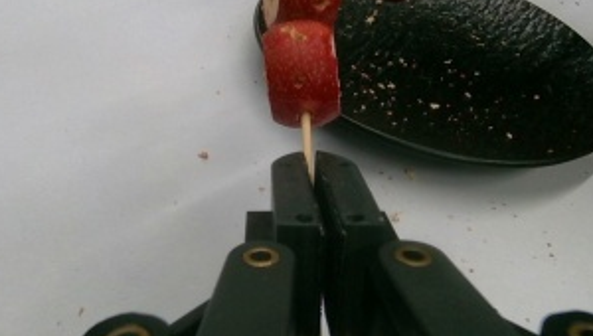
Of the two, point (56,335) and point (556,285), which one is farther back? Point (556,285).
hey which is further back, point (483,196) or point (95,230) Point (483,196).
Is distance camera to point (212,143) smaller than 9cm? No.
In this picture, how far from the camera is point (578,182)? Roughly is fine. 22cm.
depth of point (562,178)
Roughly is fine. 22cm.
